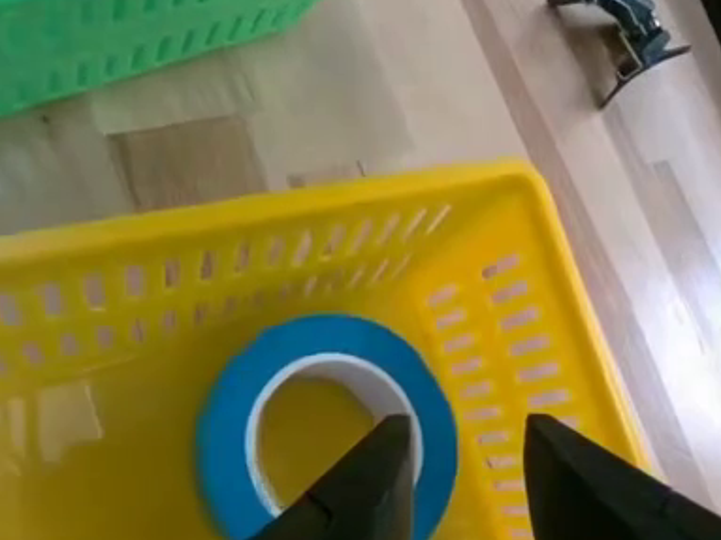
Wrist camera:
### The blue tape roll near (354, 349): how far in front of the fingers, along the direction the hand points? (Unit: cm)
Something like 4.5 centimetres.

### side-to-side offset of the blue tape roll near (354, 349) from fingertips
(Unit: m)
From here, 0.026 metres to the left.

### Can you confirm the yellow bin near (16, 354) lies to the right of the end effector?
No

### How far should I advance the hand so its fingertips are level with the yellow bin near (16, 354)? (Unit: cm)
1.9 centimetres in the pointing direction.

